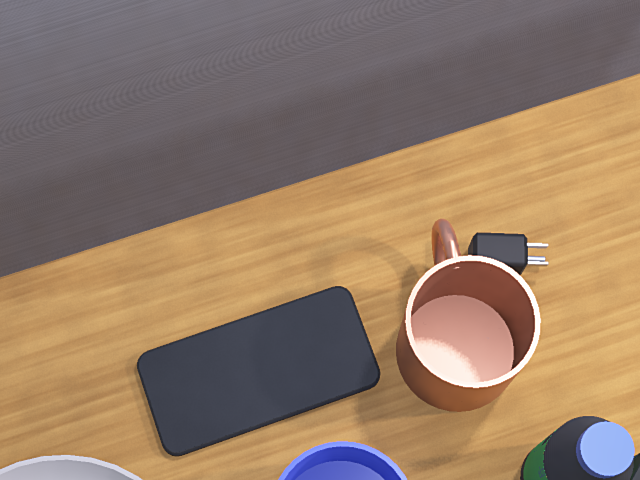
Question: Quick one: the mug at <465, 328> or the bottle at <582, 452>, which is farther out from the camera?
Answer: mug

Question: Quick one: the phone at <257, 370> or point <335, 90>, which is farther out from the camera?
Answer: point <335, 90>

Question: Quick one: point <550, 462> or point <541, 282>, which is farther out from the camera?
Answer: point <541, 282>

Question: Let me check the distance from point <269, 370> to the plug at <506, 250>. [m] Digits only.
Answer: 0.178

